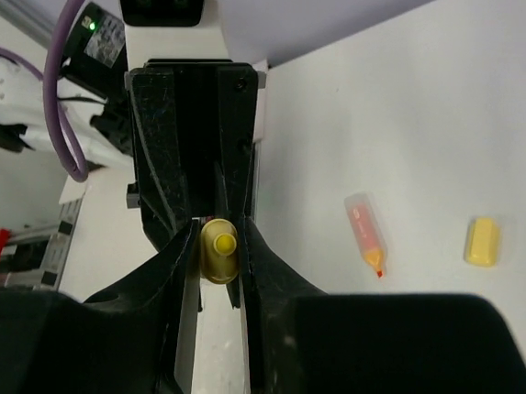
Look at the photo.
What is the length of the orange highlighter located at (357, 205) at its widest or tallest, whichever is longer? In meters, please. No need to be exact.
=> 0.10
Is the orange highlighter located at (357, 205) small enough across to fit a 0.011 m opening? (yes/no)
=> no
